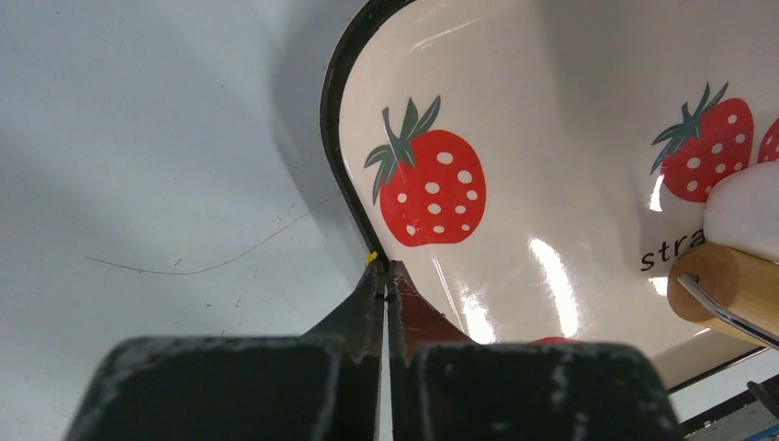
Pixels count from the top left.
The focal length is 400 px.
Operator: When the dough is moved to the rolling pin, is the motion up or down in the image?
Robot: down
Operator: which way should the gripper go, right or left, to give the dough more room?
Robot: left
Operator: which way from the strawberry-print tray @ x=539, y=124 is the gripper in the image, left or right?
Robot: left
Operator: To get the dough to the strawberry-print tray @ x=539, y=124, which way does it have to go in the frame: down or up?
Robot: up
